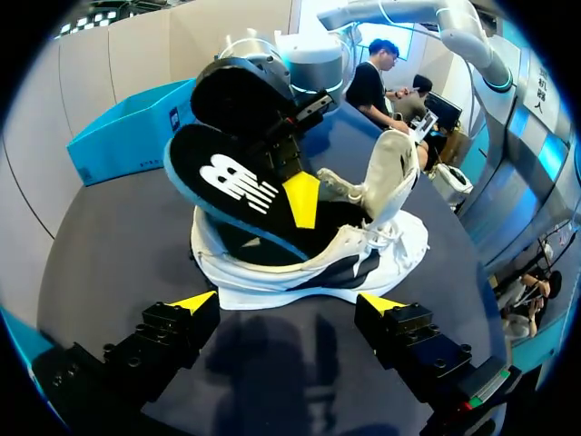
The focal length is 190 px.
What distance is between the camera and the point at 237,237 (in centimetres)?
14.0

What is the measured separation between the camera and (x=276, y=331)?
0.592ft

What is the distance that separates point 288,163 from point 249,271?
0.290ft

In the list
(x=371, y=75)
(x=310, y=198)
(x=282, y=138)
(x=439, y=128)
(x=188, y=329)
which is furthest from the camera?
(x=439, y=128)

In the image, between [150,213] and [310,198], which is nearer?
[310,198]

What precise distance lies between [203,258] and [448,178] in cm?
169.9

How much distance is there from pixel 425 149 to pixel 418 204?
44.77 inches

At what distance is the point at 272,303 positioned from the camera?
0.19 m

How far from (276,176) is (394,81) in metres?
2.15

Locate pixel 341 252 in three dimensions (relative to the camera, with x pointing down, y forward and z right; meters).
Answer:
(0.023, 0.142, 0.041)

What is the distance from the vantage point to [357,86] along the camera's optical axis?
1005 mm

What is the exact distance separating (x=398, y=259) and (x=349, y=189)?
0.310 ft

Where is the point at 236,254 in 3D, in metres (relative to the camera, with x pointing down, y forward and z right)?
(0.025, 0.141, -0.040)

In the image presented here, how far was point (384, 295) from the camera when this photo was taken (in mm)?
211

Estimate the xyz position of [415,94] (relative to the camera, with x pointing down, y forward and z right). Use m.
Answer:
(-1.217, 1.224, 1.208)

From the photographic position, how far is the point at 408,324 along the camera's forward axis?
0.187 feet

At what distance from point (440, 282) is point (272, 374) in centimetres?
27.7

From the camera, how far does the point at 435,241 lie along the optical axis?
277mm

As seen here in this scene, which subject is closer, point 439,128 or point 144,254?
point 144,254

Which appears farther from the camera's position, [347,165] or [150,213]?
[347,165]

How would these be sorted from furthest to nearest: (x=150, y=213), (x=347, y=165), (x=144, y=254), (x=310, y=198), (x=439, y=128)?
(x=439, y=128) → (x=347, y=165) → (x=150, y=213) → (x=144, y=254) → (x=310, y=198)

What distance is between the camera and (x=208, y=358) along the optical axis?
15.1 centimetres

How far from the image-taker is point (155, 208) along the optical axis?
0.879 feet
